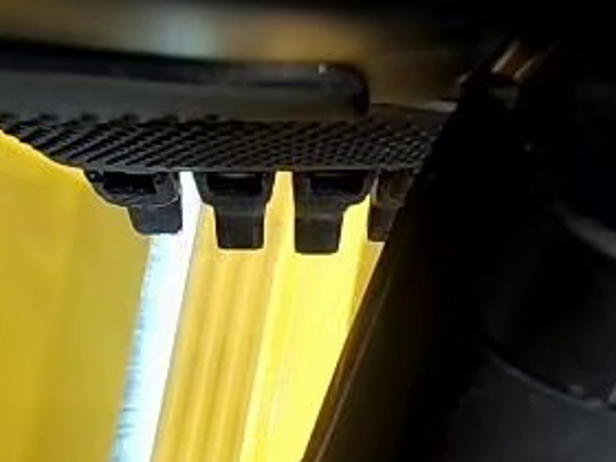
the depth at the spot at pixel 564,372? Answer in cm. Somewhere near 6.6 cm.
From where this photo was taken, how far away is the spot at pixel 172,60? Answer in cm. Roughly 6.5 cm from the viewpoint.
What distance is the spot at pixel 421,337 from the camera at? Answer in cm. Around 7.4 cm.
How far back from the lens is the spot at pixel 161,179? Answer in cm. I'd say 11.6 cm.
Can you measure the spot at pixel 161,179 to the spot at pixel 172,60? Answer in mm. It comes to 54 mm.
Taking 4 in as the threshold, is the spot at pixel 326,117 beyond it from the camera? nope
